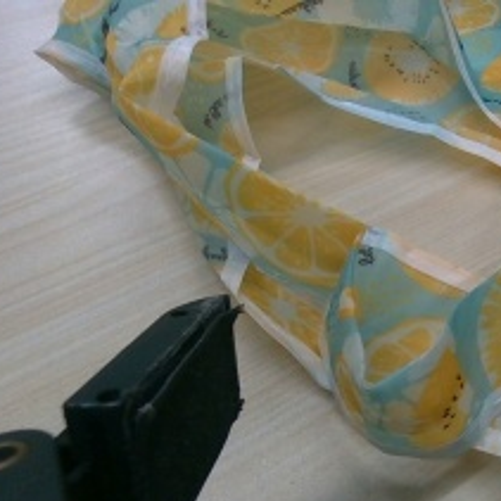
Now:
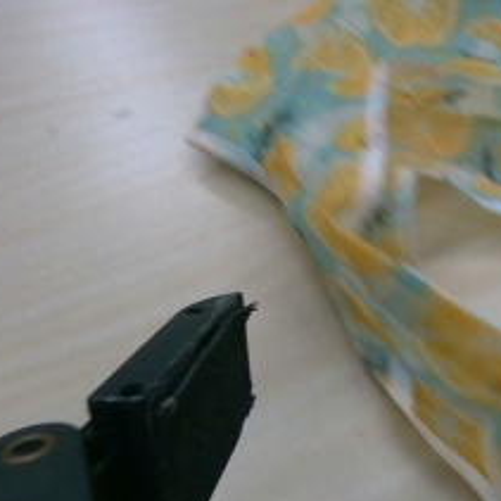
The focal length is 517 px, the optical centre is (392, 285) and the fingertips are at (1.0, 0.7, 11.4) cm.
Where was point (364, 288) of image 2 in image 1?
[183, 174]
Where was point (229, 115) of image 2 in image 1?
[79, 19]
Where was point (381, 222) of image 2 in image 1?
[216, 114]
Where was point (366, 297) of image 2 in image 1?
[189, 186]
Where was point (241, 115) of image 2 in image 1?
[89, 17]
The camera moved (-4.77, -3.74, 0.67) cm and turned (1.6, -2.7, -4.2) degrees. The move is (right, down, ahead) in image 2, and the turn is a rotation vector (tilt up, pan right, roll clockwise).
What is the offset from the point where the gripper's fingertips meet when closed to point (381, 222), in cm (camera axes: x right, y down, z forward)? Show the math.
Match in image 1: (216, 114)
Lens distortion: small
With the camera's turn undone = (216, 114) rotated by (-1.6, 2.7, 4.2) degrees = (256, 121)
Shift in x = 256 - 381 = -125 px
Pixels from centre = 256 - 392 = -136 px
Depth = (focal length * move right - pixels from centre * move ahead) / shift = (517 * (-4.77) - (-136) * 0.67) / (-125) = (-2466.09 - (-91.12)) / (-125) = -2374.97 / (-125) = 19.0 cm
Right of the camera = (x - centre x) * depth / focal length = (381 - 392) * 19.0 / 517 = -0.4 cm
Down from the camera = (y - centre y) * depth / focal length = (222 - 285) * 19.0 / 517 = -2.3 cm
Offset = (right, down, depth) - fingertips = (-0.4, -2.3, 19.0) - (1.0, 0.7, 11.4) = (-1.4, -3.0, 7.6) cm
Would closing now pinch that exact spot? no
